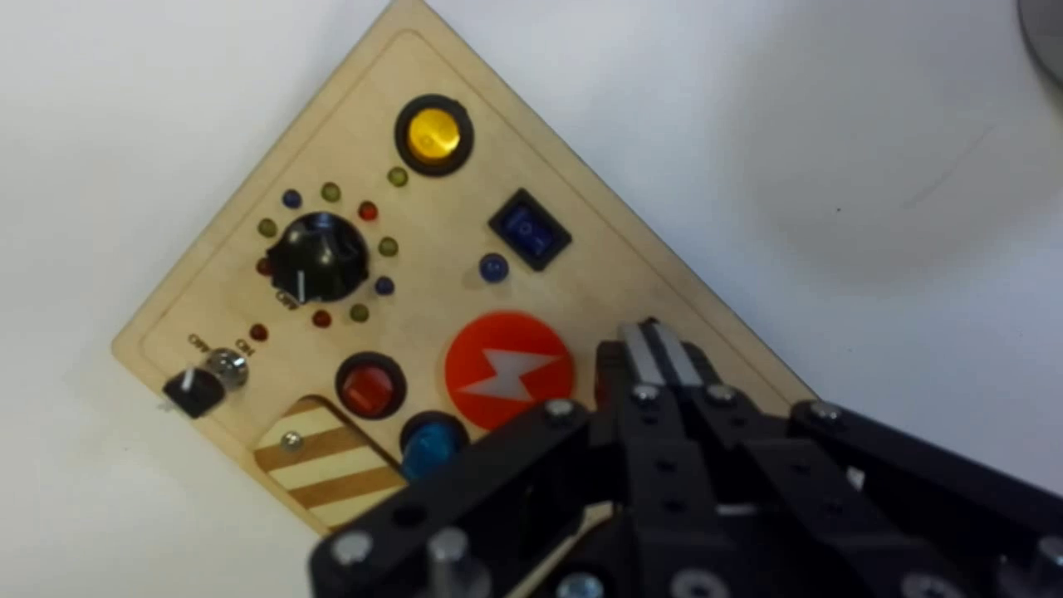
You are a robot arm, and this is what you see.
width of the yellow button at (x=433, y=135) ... 14mm.
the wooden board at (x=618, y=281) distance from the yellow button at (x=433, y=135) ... 67mm.
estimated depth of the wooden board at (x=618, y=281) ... 177mm.
